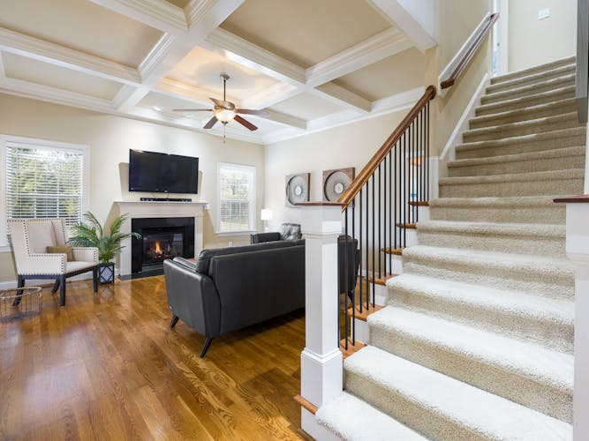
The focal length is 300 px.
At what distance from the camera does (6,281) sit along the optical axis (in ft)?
14.5

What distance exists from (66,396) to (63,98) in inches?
182

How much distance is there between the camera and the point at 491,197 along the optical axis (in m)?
2.43

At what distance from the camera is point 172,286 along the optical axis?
2.84 meters

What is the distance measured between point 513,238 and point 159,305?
373 centimetres

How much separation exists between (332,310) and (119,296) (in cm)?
361

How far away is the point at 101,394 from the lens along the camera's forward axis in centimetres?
196

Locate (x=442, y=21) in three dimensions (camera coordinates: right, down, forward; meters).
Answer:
(1.48, -1.98, 2.91)

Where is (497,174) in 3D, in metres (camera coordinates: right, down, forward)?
(1.85, -0.42, 2.63)

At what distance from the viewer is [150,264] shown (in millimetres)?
5697

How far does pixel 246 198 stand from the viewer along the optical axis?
7138 millimetres

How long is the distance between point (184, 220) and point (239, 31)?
380 cm

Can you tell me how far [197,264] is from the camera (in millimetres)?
2445

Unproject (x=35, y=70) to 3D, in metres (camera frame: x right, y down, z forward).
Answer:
(-3.42, -1.99, 4.03)

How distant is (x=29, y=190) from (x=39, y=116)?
1.12 meters

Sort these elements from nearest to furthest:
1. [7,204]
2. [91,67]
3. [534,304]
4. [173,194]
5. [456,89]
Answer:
1. [534,304]
2. [456,89]
3. [91,67]
4. [7,204]
5. [173,194]

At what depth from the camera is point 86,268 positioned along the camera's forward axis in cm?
410

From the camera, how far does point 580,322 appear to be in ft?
2.81

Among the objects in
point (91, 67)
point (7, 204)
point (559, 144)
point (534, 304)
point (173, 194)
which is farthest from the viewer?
point (173, 194)

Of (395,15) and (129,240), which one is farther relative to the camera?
(129,240)

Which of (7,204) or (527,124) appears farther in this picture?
(7,204)

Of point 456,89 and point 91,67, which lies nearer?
point 456,89

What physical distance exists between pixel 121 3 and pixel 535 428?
384cm
